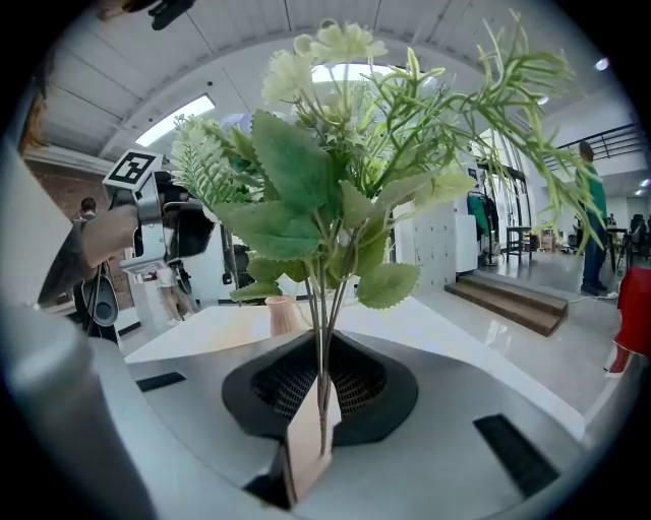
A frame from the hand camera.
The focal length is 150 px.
Point to the vase, then give the depth in metres.
(282, 314), 0.24 m
